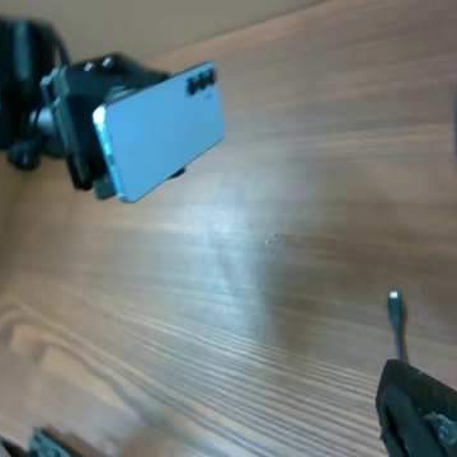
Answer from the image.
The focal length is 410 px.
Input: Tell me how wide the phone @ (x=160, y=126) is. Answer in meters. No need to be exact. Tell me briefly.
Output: The real width of the phone @ (x=160, y=126) is roughly 0.07 m.
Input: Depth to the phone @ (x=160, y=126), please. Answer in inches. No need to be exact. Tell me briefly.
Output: The distance between the lens and the phone @ (x=160, y=126) is 12 in.
